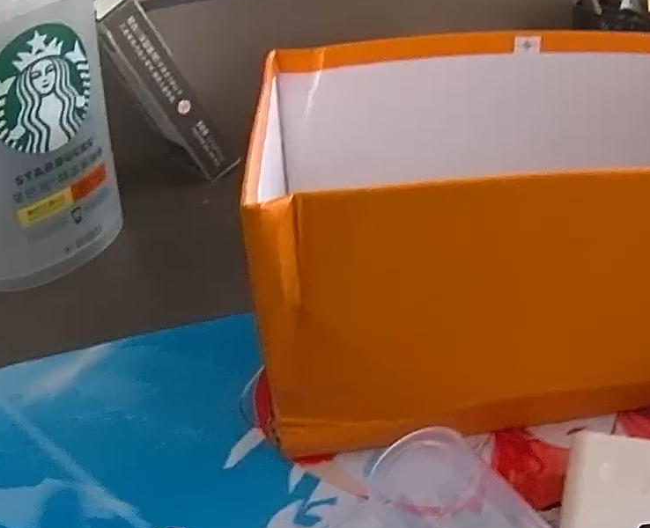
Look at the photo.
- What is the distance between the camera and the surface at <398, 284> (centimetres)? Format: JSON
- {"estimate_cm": 19}
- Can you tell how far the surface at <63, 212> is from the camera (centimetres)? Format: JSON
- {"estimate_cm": 37}
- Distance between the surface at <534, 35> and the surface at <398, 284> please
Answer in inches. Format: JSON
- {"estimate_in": 9}
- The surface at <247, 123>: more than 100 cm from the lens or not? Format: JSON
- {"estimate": false}
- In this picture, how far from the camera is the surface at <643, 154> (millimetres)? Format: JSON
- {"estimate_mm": 379}
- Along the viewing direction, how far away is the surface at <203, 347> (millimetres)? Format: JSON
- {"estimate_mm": 297}
